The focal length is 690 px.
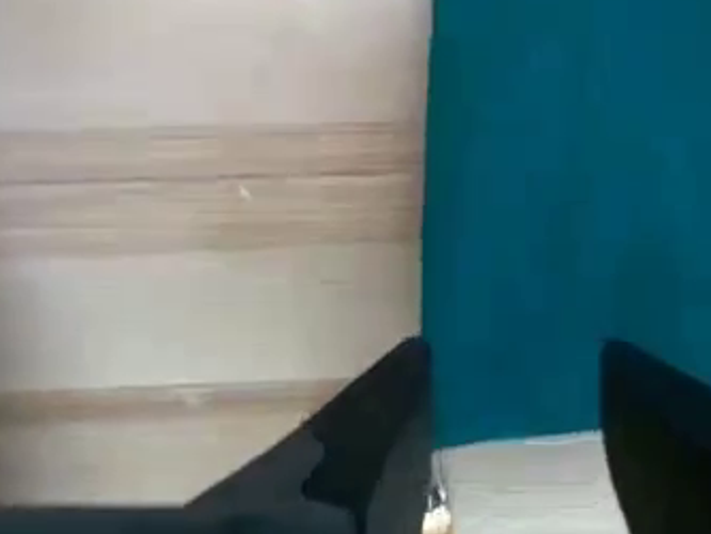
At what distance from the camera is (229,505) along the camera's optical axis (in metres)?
0.059

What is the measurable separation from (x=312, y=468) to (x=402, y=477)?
0.014 metres

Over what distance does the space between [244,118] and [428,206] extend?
0.042 m

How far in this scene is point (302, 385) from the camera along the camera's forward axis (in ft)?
0.528

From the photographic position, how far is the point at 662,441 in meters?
0.077

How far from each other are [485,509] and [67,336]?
0.340 ft

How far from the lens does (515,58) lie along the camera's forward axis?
0.135 metres

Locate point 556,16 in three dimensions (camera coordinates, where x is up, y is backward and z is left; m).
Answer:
(0.050, -0.132, -0.040)

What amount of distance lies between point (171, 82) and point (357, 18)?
1.57 inches

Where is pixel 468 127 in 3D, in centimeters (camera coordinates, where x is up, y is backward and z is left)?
(2.9, -13.9, -2.3)

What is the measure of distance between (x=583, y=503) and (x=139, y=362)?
109mm

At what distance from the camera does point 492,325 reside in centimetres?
15.0

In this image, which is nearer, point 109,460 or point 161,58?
point 161,58

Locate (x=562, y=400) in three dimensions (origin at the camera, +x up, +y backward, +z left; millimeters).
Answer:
(-31, -155, -48)

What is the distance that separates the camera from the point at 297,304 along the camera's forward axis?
0.156 meters

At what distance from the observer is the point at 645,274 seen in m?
0.145

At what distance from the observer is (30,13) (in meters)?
0.146

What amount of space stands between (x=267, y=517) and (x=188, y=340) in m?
0.125

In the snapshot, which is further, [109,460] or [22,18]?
[109,460]

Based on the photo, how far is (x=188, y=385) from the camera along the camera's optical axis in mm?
164
